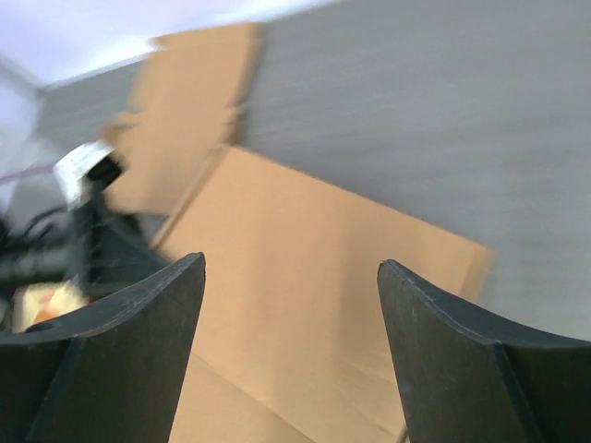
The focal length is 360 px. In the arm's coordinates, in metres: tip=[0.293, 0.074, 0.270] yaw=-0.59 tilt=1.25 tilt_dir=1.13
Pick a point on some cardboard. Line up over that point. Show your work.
Cardboard: at (290, 364)
Spot straight below the gripper: (370, 302)
Error right in the image ≈ -0.060 m
Error up in the image ≈ -0.044 m
Image right, in the arm's axes = (cos(yaw), sin(yaw)) = (cos(-0.59), sin(-0.59)) = (0.831, -0.556)
Image up, in the arm's axes = (-sin(yaw), cos(yaw)) = (0.556, 0.831)
Move = error right × image right + error up × image up = -0.060 × (0.831, -0.556) + (-0.044) × (0.556, 0.831) = (-0.074, -0.003) m
New position = tip + move = (0.293, 0.074) + (-0.074, -0.003) = (0.219, 0.071) m
Length of the move = √((-0.074)² + (-0.003)²) = 0.074 m
Lined up before moving (within 0.02 m)? 0.074 ≥ 0.02, so no
